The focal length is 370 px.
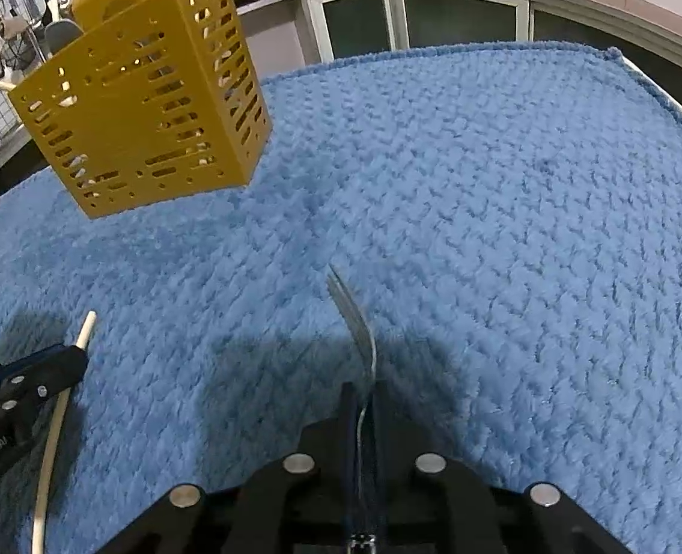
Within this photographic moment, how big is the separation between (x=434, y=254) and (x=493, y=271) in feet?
0.089

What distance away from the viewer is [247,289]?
0.167 m

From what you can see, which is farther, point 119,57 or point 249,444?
point 119,57

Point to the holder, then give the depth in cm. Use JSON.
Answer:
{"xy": [149, 112], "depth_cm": 17.8}

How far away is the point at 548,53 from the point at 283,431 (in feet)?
1.320

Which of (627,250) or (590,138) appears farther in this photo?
(590,138)

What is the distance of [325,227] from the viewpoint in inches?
7.15

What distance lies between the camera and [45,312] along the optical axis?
0.632 ft

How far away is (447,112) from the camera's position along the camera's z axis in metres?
0.233

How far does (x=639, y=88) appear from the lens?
0.235 m

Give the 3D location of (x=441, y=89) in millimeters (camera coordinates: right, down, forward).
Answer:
(77, -148, 257)

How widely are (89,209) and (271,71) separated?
3.409 feet

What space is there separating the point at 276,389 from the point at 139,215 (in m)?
0.174

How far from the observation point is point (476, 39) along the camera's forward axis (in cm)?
88.0

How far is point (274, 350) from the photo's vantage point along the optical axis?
5.72 inches

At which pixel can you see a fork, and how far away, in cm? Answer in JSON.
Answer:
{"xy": [353, 315], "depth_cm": 14.4}

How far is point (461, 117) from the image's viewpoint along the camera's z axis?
227mm

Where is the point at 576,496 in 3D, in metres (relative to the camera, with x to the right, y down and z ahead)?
(0.078, 0.072, 0.088)
